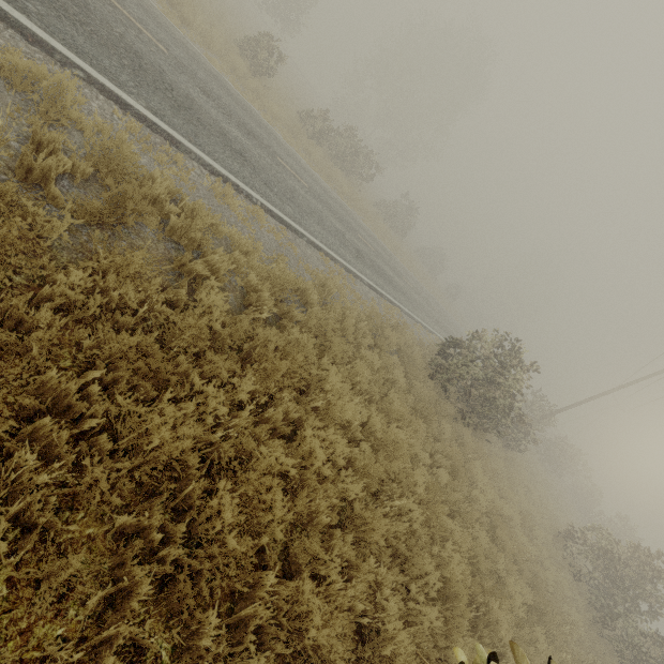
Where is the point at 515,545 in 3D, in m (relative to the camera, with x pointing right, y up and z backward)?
(5.20, -6.05, -9.70)

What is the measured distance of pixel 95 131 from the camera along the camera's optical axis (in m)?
4.75

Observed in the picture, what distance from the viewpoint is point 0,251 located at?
2823 millimetres

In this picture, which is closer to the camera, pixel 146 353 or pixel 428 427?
pixel 146 353

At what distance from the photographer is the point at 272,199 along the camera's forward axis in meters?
9.19

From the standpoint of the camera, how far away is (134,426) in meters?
2.96

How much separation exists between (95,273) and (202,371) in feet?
5.18

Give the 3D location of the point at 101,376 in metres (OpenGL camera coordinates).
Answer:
(-2.13, -0.41, -3.15)

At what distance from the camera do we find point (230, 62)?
14.5m

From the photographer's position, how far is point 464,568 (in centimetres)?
569

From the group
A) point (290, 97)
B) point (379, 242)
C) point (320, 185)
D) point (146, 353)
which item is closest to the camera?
point (146, 353)

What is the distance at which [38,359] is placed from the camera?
9.07 feet

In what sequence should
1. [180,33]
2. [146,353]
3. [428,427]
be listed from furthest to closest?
[180,33] → [428,427] → [146,353]

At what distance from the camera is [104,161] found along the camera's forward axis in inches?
173

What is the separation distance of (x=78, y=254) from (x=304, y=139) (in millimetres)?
18190

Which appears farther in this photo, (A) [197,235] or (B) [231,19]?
(B) [231,19]

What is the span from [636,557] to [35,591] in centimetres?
2082

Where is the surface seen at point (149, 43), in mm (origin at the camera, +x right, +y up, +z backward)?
(-4137, 6545, -7773)

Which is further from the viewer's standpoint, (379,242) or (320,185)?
(379,242)

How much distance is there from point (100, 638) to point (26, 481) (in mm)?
1135
